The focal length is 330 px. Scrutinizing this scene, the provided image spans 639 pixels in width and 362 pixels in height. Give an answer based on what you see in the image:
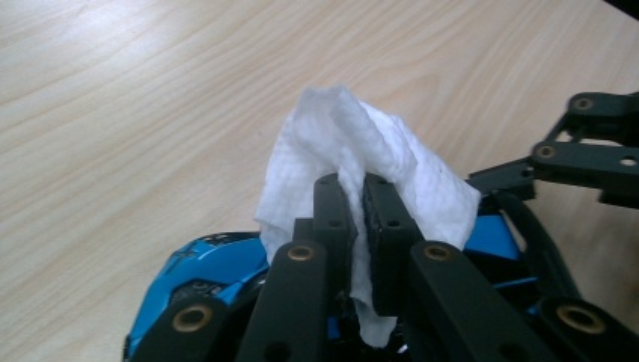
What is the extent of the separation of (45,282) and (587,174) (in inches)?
7.87

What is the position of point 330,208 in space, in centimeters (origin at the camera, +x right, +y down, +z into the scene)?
(0.3, 0.7, 8.1)

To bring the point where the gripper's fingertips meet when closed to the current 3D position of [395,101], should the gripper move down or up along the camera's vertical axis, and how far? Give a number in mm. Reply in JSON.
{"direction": "up", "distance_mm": 52}

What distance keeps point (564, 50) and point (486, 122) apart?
0.355 feet

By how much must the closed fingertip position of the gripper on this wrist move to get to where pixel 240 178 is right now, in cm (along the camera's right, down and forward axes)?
(-4.6, -0.9, 3.5)

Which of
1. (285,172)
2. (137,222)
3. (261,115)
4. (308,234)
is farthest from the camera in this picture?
(261,115)

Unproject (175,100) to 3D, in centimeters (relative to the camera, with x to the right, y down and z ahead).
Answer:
(-7.2, -4.0, 16.2)

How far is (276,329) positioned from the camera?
5.0cm

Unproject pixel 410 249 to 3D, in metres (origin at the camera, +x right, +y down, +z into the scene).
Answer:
(0.019, 0.014, 0.068)

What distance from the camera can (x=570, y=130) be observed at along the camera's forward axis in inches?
5.11

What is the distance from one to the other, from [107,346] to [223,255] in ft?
0.177

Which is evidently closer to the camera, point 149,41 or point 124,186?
point 124,186

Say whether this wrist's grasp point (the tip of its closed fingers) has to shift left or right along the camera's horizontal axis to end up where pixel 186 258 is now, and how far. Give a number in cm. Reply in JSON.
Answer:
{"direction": "left", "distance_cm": 5.5}

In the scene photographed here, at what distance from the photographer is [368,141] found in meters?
0.092

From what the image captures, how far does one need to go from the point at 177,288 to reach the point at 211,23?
0.500ft

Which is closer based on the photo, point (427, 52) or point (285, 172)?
point (285, 172)

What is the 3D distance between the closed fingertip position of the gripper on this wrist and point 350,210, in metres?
0.021

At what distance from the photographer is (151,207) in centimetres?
13.7

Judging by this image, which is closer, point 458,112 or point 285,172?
point 285,172

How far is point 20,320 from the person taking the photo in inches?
4.44

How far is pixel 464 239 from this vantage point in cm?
9.4

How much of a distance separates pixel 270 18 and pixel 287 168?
0.137 m

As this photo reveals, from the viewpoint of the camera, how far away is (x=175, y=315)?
57 mm

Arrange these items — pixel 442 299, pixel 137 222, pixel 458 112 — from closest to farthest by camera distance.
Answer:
pixel 442 299 < pixel 137 222 < pixel 458 112

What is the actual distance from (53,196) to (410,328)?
14.5 cm

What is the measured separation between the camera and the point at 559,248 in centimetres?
15.9

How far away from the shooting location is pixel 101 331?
11.5 centimetres
